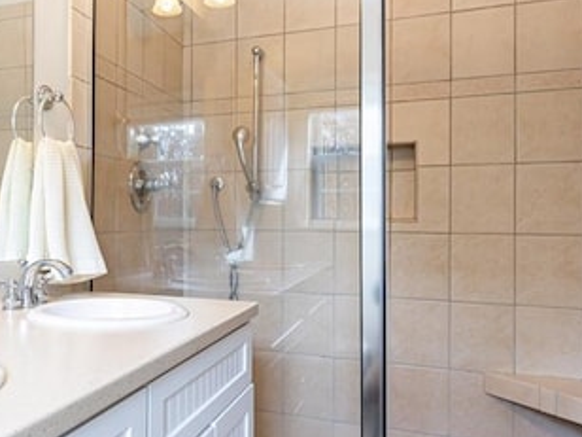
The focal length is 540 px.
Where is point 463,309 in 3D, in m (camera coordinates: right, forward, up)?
(0.65, 2.37, -0.36)

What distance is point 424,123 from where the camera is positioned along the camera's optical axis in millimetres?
2390

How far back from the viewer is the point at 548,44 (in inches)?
91.4

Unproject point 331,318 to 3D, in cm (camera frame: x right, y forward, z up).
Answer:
(13, 212, -37)

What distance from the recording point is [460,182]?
2372mm

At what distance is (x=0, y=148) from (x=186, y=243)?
1.02m

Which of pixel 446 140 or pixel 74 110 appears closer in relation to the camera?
pixel 74 110

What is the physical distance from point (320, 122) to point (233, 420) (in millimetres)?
1247

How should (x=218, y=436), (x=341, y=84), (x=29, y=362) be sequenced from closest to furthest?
(x=29, y=362)
(x=218, y=436)
(x=341, y=84)

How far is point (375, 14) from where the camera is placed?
1.64 m

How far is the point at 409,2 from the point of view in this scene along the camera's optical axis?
2.41 meters

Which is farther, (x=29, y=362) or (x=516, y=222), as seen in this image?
(x=516, y=222)

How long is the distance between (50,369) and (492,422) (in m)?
2.00

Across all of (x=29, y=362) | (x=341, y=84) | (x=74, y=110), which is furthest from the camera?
(x=341, y=84)

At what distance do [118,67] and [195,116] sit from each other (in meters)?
0.44

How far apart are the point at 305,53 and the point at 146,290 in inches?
44.1

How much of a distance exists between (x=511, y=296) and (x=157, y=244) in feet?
4.54

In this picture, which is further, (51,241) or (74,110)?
(74,110)

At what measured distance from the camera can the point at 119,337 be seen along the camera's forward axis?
3.29ft

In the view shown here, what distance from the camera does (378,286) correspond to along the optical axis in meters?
1.64

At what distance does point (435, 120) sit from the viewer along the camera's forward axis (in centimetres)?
238

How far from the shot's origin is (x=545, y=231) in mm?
2320

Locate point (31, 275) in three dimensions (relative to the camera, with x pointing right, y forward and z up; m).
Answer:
(-0.67, 1.29, -0.15)
